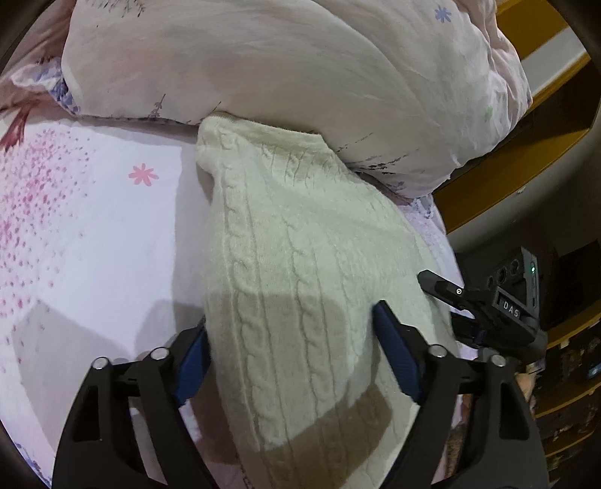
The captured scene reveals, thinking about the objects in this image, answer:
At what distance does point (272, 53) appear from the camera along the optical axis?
0.332 feet

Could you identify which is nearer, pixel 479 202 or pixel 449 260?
pixel 449 260

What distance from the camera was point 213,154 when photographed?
125 millimetres

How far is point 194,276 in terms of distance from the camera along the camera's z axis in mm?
120

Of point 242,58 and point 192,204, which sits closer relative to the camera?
point 242,58

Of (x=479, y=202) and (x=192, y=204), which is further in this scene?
(x=479, y=202)

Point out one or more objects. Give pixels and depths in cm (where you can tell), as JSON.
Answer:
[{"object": "pale duvet", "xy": [282, 56], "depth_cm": 10.5}, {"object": "cream cable-knit sweater", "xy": [301, 233]}, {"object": "floral bed sheet", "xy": [94, 226]}]

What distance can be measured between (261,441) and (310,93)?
0.630 ft

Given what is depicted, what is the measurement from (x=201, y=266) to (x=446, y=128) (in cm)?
24.6

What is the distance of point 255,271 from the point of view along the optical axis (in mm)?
92

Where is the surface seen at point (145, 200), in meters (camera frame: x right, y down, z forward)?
(-0.094, -0.027, 0.117)

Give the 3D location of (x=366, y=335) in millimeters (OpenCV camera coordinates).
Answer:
(33, 46, 107)

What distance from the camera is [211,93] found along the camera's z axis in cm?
12.1

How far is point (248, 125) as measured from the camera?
0.15m

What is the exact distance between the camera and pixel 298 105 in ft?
0.47

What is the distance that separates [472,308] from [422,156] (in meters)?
0.17

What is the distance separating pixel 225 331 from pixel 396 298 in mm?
113

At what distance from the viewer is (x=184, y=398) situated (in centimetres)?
6.1
